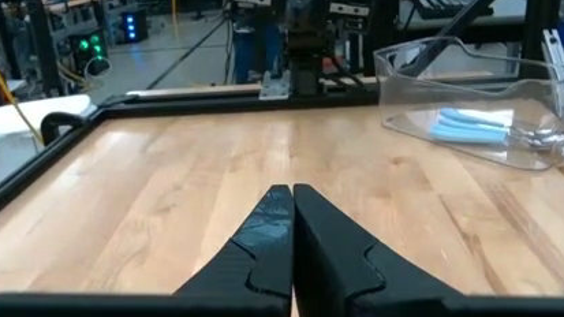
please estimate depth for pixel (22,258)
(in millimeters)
Its depth is about 412 mm.

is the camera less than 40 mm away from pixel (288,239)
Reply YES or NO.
NO

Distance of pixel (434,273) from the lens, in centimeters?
About 36.6 cm from the camera.

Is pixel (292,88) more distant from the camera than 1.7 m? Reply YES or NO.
NO

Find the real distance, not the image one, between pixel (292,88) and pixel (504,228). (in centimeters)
Around 44.2 cm.

